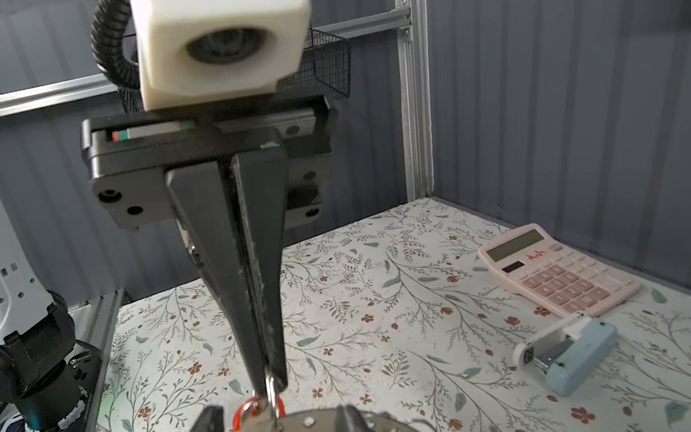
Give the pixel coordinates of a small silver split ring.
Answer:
(274, 406)

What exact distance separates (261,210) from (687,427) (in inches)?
16.53

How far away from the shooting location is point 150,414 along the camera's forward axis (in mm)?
382

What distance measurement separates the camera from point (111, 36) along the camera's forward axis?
0.109m

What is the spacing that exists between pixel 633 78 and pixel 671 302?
26.0cm

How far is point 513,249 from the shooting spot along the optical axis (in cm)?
56.3

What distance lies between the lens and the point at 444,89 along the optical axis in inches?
31.61

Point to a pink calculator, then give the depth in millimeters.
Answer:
(555,271), 524 millimeters

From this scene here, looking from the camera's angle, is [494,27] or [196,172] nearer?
[196,172]

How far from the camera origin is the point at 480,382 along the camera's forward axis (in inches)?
15.76

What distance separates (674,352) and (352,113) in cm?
60.8

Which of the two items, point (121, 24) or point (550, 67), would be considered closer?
point (121, 24)

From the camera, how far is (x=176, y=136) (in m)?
0.120

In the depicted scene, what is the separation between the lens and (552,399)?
37.8 centimetres

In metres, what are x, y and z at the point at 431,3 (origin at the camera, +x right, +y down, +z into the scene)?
(0.164, -0.404, 0.763)

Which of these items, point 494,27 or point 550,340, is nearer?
point 550,340

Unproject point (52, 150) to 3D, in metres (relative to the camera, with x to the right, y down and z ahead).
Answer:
(-0.527, -0.112, 0.544)

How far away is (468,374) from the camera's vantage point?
0.410m

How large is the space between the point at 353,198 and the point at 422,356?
478 mm

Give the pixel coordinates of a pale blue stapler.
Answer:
[571, 352]
